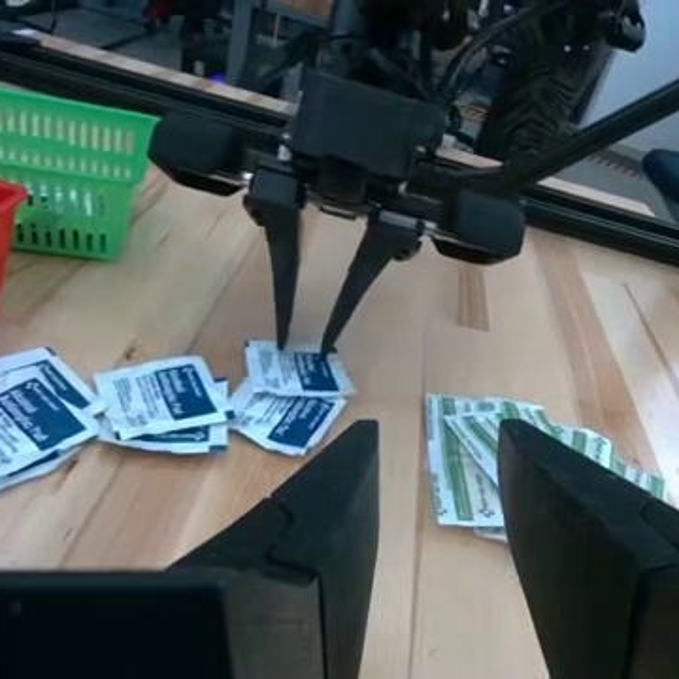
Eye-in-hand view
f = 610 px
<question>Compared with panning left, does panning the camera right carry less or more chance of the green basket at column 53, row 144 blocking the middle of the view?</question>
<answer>Less.</answer>
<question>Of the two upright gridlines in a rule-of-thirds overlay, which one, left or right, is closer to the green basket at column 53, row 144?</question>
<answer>Left.</answer>
